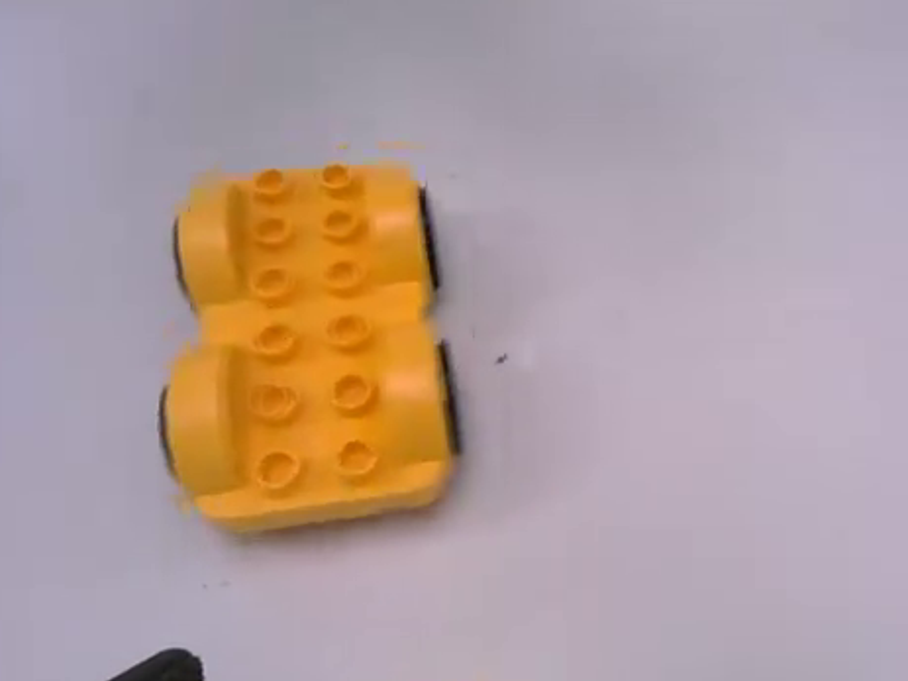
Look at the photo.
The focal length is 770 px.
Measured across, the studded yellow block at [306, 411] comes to 5.2 cm.
